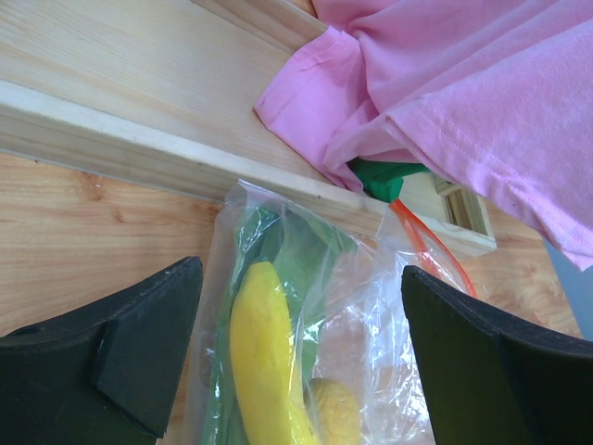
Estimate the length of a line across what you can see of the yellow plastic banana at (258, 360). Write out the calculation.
Real size ≈ 3.4 cm
Opposite edges: (232, 367), (293, 352)
Size in pixels = √((293 − 232)² + (367 − 352)²) = 63 px
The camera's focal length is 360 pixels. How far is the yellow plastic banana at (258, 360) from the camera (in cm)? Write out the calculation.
Depth = focal length × real size ÷ size in pixels = 360 × 3.4 ÷ 63 = 19.4 cm
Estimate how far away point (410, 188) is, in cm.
47.7
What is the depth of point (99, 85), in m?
0.27
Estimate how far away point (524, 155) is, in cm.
17.9
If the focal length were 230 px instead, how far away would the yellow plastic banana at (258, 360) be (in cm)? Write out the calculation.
Depth = focal length × real size ÷ size in pixels = 230 × 3.4 ÷ 63 = 12.4 cm
